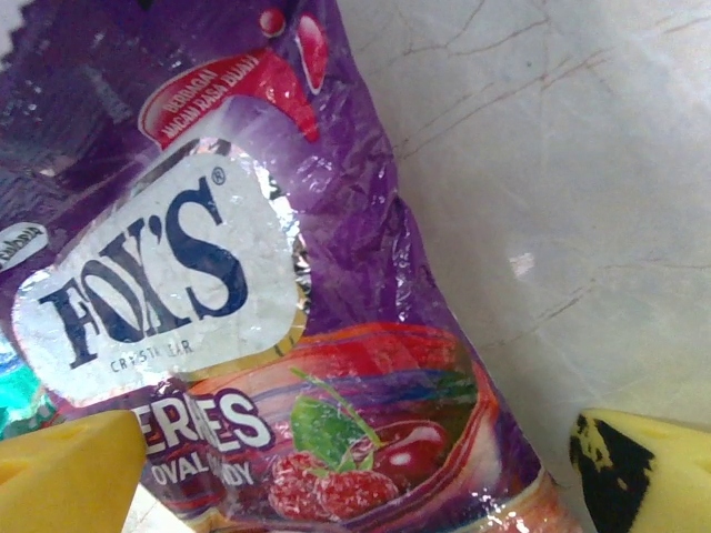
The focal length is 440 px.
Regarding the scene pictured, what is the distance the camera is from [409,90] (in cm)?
7.0

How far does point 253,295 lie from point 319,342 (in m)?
0.012

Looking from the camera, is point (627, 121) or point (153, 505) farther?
point (153, 505)

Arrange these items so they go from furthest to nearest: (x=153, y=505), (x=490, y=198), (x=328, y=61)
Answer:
(x=153, y=505) > (x=490, y=198) > (x=328, y=61)

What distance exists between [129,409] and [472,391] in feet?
0.244

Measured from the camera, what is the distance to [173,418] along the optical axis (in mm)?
90

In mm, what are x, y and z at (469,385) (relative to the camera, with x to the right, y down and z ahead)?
(19, 19, 69)

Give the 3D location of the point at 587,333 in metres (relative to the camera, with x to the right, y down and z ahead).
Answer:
(0.043, 0.012, 0.078)

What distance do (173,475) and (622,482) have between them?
88 millimetres

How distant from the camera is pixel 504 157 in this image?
0.069 meters

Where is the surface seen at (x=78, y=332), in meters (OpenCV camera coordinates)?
(-0.065, 0.015, 0.103)

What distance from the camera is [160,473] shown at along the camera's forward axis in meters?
0.095

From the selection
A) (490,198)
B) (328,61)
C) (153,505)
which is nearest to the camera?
(328,61)

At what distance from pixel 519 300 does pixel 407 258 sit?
3.1cm

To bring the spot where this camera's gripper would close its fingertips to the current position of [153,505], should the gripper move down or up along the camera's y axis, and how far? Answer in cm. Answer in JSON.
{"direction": "down", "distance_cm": 8.9}

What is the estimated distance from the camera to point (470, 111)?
0.223 ft

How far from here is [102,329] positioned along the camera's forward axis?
0.318 ft

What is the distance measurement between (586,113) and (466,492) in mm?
62

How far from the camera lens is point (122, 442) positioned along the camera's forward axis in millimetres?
86

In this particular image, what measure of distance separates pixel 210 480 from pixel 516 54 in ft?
0.314

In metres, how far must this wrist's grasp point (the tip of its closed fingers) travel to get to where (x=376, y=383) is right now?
0.034

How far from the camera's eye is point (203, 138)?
0.061m

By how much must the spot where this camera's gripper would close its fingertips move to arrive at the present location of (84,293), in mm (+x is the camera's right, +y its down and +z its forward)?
(-60, -29, 3)

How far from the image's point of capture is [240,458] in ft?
0.254

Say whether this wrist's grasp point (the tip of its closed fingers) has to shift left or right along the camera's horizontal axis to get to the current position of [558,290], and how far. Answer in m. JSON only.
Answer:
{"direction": "right", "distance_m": 0.035}

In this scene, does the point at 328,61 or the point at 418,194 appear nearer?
the point at 328,61
